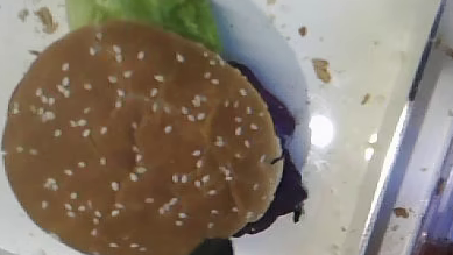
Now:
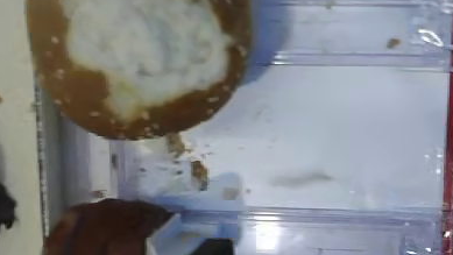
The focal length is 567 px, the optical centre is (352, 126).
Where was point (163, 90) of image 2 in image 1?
out of view
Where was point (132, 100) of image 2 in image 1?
out of view
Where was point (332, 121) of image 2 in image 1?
out of view
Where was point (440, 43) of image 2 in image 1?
out of view
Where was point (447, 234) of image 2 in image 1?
out of view
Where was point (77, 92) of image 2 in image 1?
out of view
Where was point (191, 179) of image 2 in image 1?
out of view
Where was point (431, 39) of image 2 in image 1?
out of view
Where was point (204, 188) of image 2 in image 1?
out of view
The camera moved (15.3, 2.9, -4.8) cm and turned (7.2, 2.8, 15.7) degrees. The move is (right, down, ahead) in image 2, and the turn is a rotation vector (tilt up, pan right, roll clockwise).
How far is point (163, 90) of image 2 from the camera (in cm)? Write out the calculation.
Match in image 1: out of view, so can't triangulate
Depth by eye ~ 21.5 cm
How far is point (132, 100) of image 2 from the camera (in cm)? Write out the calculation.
Match in image 1: out of view, so can't triangulate
Depth by eye ~ 21.3 cm
